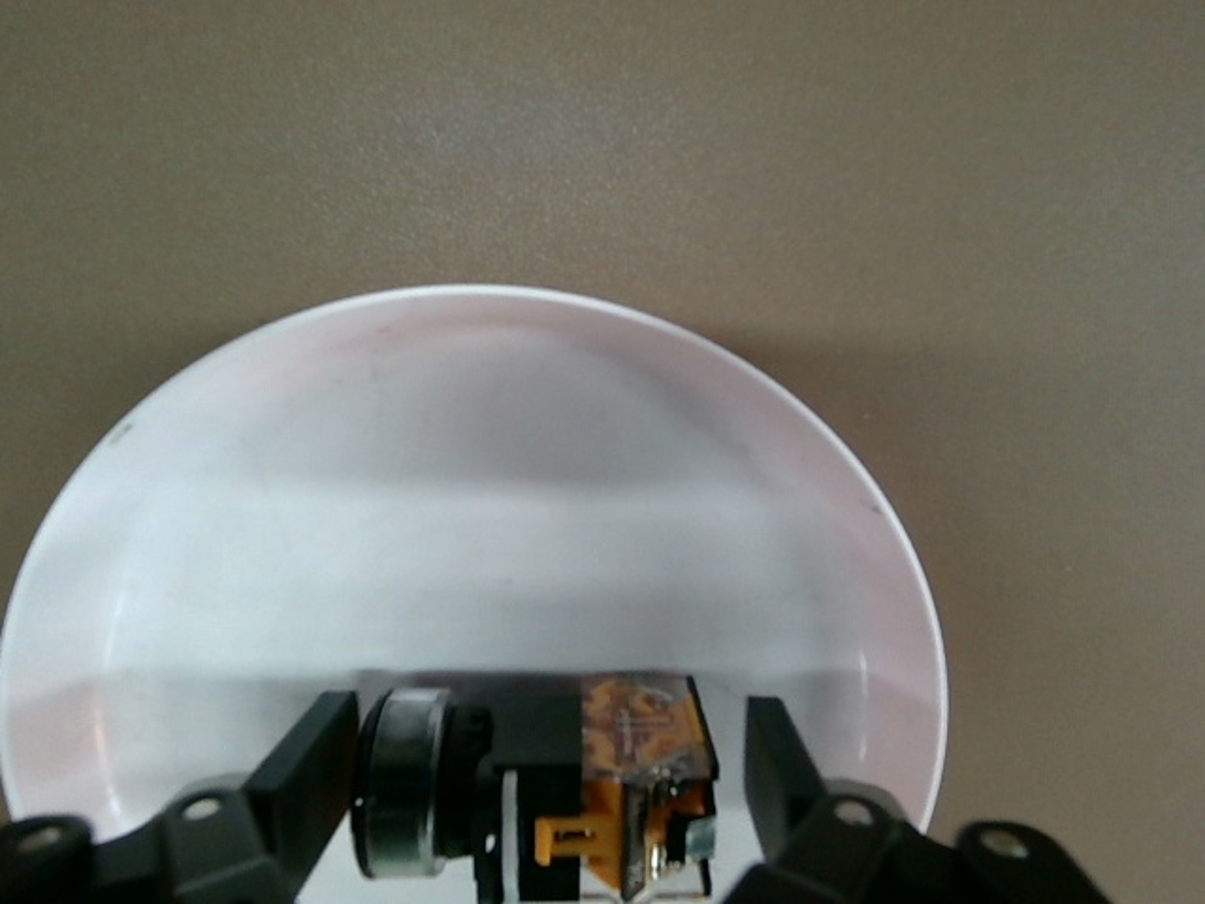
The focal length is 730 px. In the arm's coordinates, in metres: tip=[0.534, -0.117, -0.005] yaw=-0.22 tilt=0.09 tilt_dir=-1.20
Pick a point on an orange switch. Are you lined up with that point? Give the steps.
Orange switch: at (612, 790)
Going straight down, the gripper lands at: (559, 720)
Offset right in the image ≈ 0.010 m
Offset up in the image ≈ 0.006 m (measured in the arm's xy plane; from this camera angle, the point appears below the landing spot)
Image right, in the arm's axes = (cos(yaw), sin(yaw)) = (cos(-0.22), sin(-0.22)) = (0.976, -0.218)
Image up, in the arm's axes = (-sin(yaw), cos(yaw)) = (0.218, 0.976)
Move = offset right × image right + offset up × image up = 0.010 × (0.976, -0.218) + 0.006 × (0.218, 0.976) = (0.011, 0.004) m
Goal = tip + move = (0.534, -0.117) + (0.011, 0.004) = (0.545, -0.113) m
Distance to move = √(0.011² + 0.004²) = 0.012 m
Lined up (within 0.02 m)? 0.012 < 0.02, so yes
